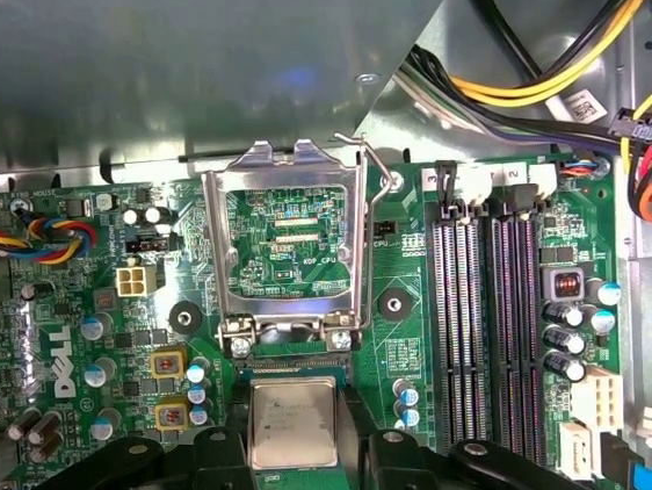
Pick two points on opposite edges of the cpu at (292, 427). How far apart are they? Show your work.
Physical size: about 3.2 cm
Edge pixels: (291, 377), (293, 467)
Size in pixels = sqrt((293 - 291)^2 + (467 - 377)^2) = 90 px
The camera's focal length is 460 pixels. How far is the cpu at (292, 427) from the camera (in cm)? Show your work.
Distance from the camera = focal length * physical size / size in pixels = 460 * 3.2 / 90 = 16.4 cm
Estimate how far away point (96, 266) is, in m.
0.166
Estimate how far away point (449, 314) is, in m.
0.163
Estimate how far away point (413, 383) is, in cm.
16.6
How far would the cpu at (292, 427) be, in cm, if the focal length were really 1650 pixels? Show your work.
Distance from the camera = focal length * physical size / size in pixels = 1650 * 3.2 / 90 = 58.7 cm
